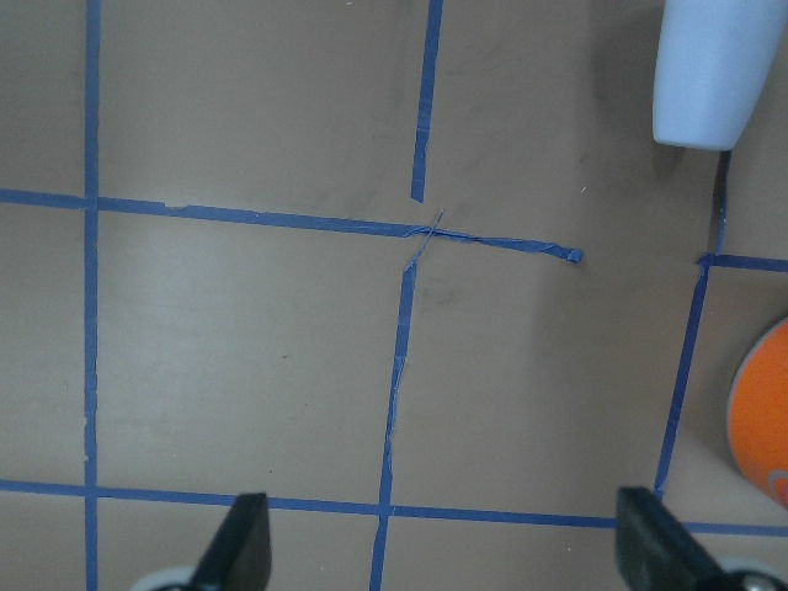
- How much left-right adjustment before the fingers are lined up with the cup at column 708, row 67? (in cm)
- Around 18.7 cm to the right.
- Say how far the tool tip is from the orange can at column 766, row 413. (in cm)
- approx 36.9 cm
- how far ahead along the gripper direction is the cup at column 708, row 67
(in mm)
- 229 mm or so.
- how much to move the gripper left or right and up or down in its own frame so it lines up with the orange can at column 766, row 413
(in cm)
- Move 25.8 cm to the right and 5.4 cm down.
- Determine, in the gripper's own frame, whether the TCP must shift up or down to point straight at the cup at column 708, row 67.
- For pointing at the cup at column 708, row 67, the required vertical shift in gripper coordinates is up.
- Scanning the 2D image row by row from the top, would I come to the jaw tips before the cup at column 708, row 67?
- No.
